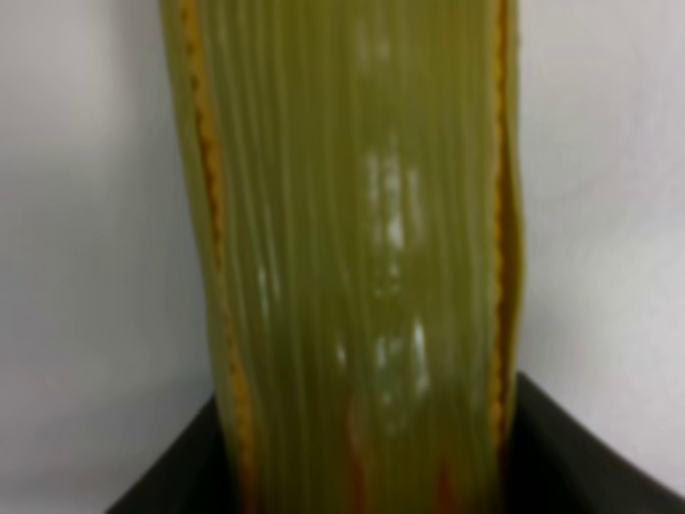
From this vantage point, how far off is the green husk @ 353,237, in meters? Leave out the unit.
0.075
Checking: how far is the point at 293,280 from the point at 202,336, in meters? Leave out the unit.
0.043
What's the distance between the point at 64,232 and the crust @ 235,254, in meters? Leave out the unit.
Not in this picture
